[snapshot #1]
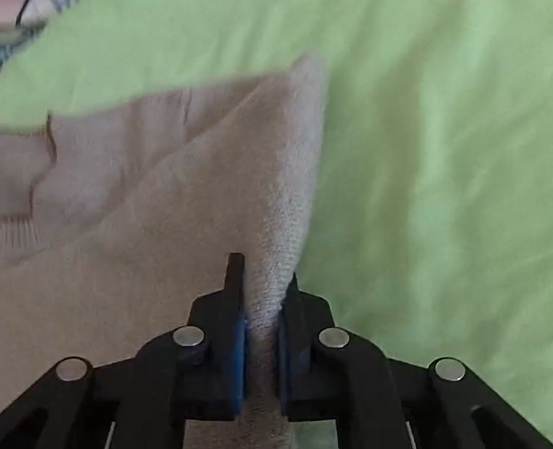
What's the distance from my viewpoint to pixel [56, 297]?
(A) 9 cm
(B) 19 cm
B
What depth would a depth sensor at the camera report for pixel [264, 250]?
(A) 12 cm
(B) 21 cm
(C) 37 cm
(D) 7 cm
A
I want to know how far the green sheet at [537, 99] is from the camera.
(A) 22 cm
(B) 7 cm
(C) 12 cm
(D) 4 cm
C
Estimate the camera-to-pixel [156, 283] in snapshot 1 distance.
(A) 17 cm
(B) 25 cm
A
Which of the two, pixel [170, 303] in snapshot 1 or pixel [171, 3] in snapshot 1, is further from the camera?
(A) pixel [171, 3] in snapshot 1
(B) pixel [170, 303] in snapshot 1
A
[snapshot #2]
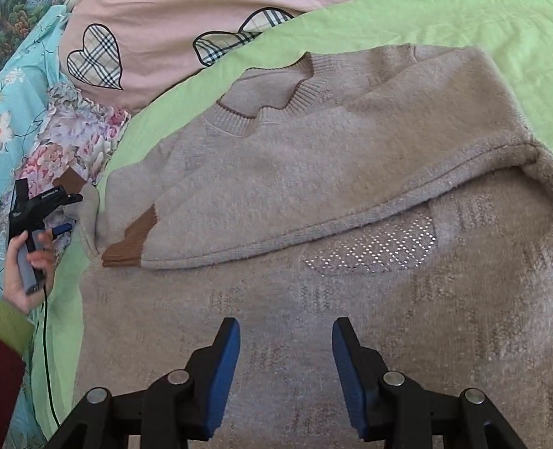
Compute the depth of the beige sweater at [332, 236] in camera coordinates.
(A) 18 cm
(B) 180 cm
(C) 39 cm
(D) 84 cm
A
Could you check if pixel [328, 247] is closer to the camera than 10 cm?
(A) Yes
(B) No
B
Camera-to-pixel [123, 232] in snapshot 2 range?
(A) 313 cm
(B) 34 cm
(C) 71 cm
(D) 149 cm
B
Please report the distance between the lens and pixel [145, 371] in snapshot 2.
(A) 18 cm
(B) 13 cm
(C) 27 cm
A
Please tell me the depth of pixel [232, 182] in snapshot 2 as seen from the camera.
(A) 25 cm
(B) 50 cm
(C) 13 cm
A
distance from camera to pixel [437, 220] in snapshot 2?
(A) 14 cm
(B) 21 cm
A
